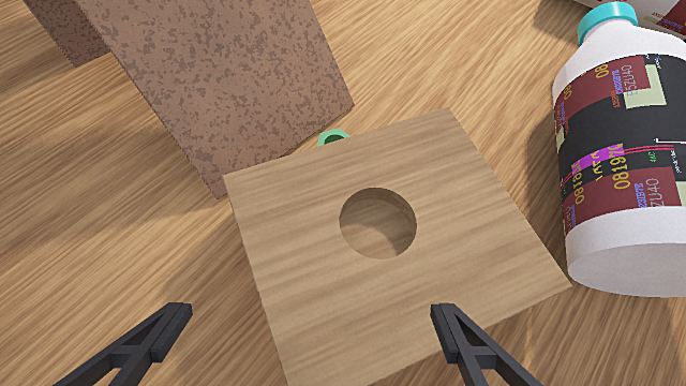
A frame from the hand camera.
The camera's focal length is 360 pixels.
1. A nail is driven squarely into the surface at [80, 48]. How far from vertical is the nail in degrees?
about 90°
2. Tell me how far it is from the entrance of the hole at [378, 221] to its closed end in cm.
about 1 cm
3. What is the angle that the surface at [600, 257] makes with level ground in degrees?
about 90°
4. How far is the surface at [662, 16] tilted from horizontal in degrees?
about 75°
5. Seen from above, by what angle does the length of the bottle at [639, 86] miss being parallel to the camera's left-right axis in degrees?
about 78°
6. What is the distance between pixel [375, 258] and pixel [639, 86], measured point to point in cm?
about 14 cm
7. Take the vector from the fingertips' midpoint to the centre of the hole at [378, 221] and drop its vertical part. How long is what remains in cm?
about 5 cm
